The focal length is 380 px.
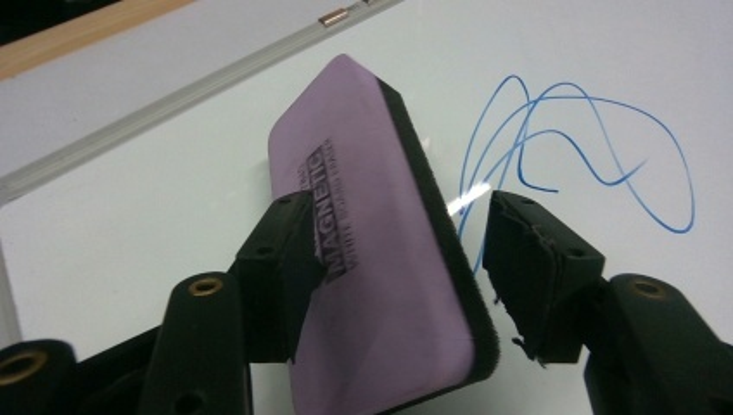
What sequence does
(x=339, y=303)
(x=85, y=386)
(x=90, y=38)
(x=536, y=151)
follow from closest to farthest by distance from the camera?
(x=85, y=386) → (x=339, y=303) → (x=536, y=151) → (x=90, y=38)

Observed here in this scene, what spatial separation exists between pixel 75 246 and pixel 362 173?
0.441 ft

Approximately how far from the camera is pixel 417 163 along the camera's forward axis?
0.096 meters

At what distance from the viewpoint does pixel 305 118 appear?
0.146 metres

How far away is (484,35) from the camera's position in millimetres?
213

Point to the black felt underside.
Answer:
(446,222)

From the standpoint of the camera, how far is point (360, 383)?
0.079 meters

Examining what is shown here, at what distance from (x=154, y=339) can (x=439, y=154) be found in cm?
13.2

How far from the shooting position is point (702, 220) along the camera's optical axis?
14.2 cm

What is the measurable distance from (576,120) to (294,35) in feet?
0.532

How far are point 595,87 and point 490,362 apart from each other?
0.168 metres

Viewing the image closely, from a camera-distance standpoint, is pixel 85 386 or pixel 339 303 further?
pixel 339 303

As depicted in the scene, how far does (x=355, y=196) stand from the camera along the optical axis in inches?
3.91

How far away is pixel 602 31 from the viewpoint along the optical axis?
8.21 inches

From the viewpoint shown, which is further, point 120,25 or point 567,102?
point 120,25

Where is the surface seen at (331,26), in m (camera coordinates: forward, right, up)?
(0.225, -0.020, 0.109)

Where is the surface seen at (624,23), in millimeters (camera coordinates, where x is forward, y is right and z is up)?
(212, 149, 105)

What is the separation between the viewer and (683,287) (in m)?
0.128
